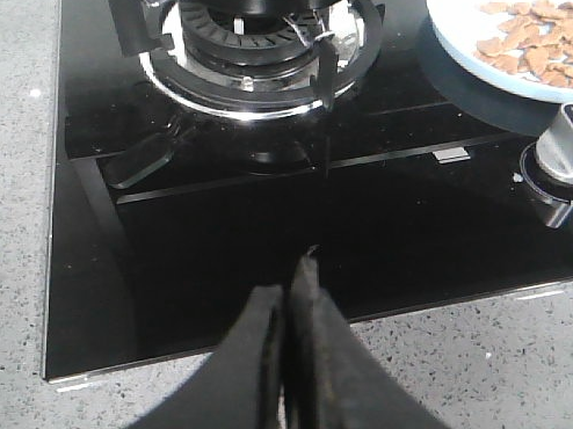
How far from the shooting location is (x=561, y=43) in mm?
425

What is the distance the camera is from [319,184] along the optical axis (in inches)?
13.99

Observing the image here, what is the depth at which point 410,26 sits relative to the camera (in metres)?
0.448

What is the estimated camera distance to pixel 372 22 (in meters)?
0.437

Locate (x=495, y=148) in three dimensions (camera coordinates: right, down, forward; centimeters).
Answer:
(13.7, -4.3, 37.1)

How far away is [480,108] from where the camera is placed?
0.393 meters

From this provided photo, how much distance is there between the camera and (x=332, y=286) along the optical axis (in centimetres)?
31.4

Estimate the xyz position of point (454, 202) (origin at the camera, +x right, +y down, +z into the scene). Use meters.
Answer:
(0.103, -0.007, 0.347)

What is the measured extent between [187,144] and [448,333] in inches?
7.88

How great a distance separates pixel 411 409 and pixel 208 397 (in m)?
0.027

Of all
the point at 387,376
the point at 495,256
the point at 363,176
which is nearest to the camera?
the point at 387,376

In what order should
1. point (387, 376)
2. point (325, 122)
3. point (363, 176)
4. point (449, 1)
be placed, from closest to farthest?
point (387, 376), point (363, 176), point (325, 122), point (449, 1)

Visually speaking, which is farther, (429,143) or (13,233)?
(429,143)

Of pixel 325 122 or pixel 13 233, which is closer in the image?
pixel 13 233

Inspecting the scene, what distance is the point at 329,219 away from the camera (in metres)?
0.341

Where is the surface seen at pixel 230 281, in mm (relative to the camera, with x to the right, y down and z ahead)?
(-31, 37, 317)

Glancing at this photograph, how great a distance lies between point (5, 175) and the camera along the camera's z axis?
1.202 feet

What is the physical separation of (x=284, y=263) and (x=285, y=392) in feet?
0.700

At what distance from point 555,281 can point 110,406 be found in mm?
243

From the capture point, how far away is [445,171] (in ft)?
1.185

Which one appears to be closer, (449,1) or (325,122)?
(325,122)

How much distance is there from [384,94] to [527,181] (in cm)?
11.4

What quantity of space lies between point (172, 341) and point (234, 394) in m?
0.232
